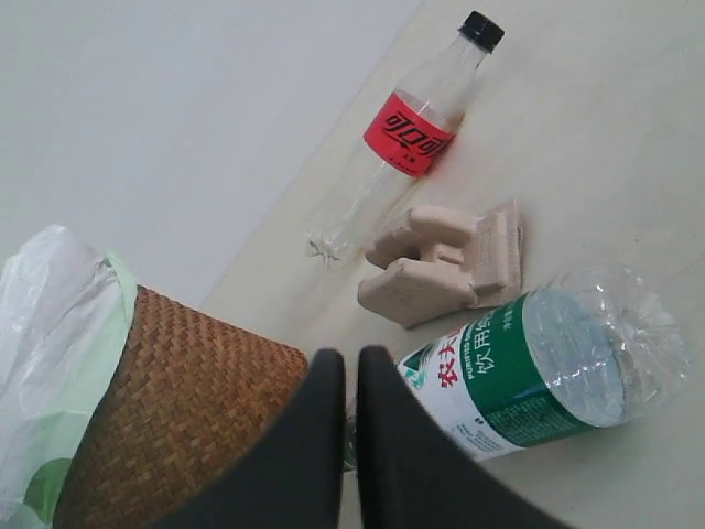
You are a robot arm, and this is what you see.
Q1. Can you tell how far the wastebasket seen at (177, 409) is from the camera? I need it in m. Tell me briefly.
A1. About 0.395 m from the camera.

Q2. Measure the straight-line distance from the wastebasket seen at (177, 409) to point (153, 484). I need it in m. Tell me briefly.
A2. Around 0.051 m.

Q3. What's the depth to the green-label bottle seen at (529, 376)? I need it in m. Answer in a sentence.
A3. It's about 0.225 m away.

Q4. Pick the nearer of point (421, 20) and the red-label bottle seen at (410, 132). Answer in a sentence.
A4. The nearer one is the red-label bottle seen at (410, 132).

